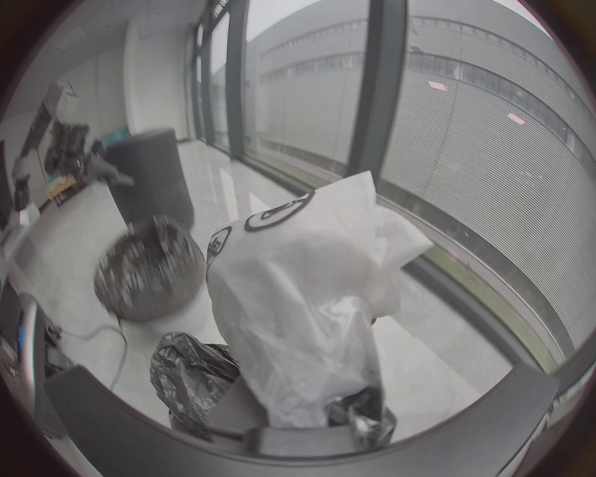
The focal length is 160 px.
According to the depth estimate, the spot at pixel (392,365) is 31.8 centimetres from the camera.
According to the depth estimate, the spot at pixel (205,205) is 85.9 centimetres from the camera.
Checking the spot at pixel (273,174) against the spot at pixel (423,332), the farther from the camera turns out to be the spot at pixel (273,174).
